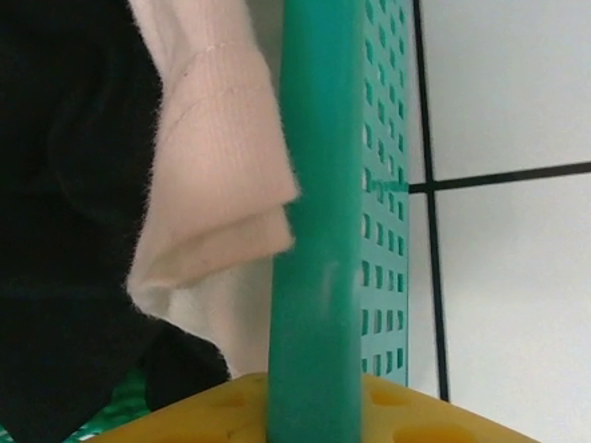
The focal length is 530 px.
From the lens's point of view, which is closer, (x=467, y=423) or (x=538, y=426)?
(x=467, y=423)

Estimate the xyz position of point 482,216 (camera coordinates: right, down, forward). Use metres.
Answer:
(0.067, -0.002, 0.190)

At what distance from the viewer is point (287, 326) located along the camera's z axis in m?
0.068

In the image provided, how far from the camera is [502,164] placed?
18.9 centimetres

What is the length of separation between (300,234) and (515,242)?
138 millimetres

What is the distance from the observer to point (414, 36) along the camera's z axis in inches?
8.39

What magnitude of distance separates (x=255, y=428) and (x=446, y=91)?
0.166m

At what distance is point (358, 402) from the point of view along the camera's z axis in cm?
6.6

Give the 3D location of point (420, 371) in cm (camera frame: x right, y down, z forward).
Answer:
(4.5, 5.4, 19.1)

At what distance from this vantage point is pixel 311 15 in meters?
0.074

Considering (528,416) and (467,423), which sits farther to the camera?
(528,416)

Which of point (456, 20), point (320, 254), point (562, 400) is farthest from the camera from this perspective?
point (456, 20)

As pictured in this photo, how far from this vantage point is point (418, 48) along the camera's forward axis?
0.694 feet

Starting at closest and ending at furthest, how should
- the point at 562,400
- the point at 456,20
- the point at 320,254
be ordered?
1. the point at 320,254
2. the point at 562,400
3. the point at 456,20

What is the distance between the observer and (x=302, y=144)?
0.072m

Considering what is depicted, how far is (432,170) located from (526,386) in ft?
0.269

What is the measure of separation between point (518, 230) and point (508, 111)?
44mm

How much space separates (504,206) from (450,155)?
28 millimetres

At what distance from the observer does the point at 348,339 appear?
0.221 feet

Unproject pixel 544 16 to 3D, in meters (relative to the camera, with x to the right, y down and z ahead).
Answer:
(0.092, -0.075, 0.191)

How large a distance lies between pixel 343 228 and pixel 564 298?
0.136 metres

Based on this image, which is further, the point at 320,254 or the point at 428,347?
the point at 428,347

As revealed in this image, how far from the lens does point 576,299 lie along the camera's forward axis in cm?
17.2
